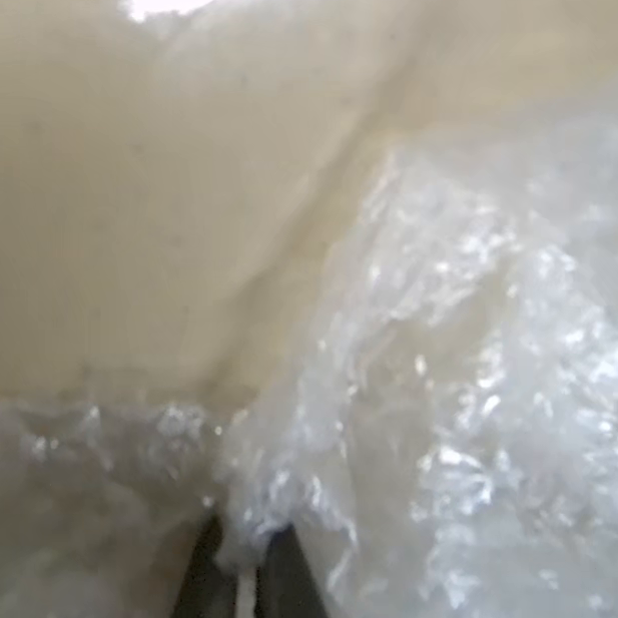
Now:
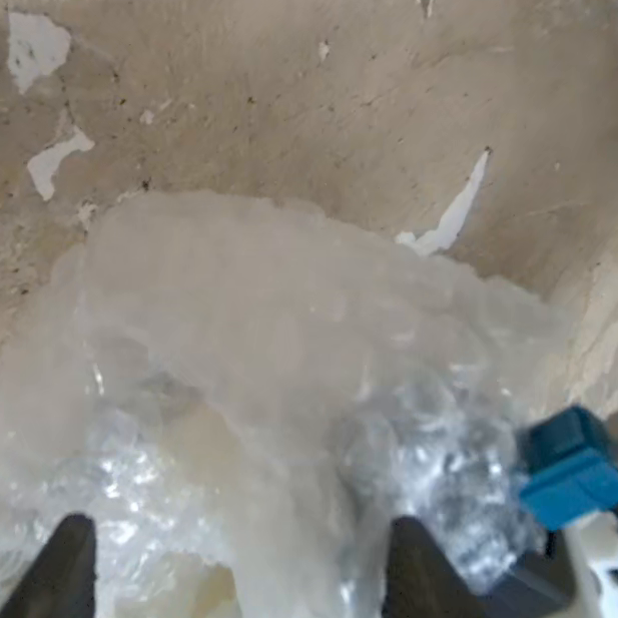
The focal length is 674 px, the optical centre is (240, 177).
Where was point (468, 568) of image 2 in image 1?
moved
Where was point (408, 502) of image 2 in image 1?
moved
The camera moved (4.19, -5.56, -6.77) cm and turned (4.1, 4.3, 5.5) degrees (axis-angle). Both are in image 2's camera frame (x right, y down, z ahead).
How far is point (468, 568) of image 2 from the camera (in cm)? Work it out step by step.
In image 1: it moved, so can't triangulate
Depth by eye ≈ 10.6 cm
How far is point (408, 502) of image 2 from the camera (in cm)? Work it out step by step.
In image 1: it moved, so can't triangulate
Depth by eye ≈ 10.2 cm
